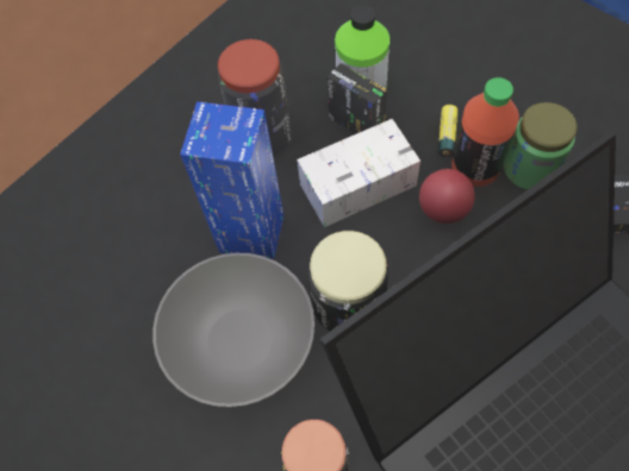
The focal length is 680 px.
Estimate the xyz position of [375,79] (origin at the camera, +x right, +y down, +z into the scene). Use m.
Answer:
(0.080, -0.205, 0.897)

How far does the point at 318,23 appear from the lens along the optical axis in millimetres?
1019

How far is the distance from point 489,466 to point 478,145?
0.361 metres

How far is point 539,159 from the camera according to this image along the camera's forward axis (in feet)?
2.649

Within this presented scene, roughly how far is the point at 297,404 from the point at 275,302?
121 mm

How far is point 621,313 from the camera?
0.779 m

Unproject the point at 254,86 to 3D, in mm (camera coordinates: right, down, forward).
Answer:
(-68, -170, 783)

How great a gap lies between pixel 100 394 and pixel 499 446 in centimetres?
44.5

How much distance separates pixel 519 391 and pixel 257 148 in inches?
15.22

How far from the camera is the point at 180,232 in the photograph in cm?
86.9

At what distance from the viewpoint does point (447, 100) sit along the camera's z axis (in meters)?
0.943

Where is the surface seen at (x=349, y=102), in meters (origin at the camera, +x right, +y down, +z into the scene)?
(0.045, -0.169, 0.874)

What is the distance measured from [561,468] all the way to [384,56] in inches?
20.73

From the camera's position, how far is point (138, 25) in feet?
7.461

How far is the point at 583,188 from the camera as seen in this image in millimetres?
672

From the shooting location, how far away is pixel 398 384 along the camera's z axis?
2.179ft

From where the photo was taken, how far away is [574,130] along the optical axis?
2.597 feet
